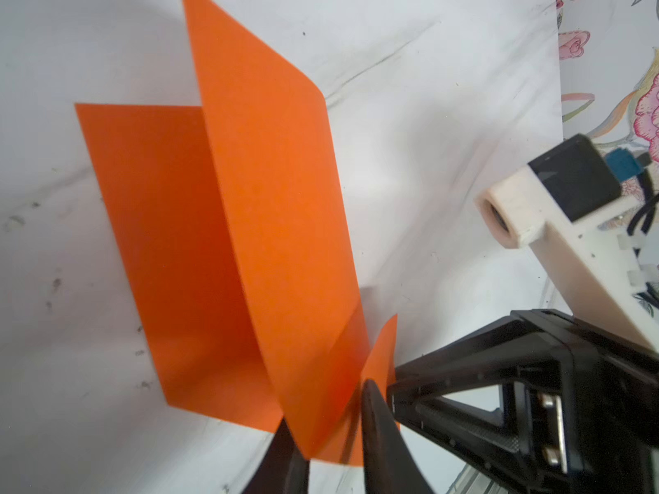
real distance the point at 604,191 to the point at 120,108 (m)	0.187
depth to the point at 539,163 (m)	0.119
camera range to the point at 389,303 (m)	0.177
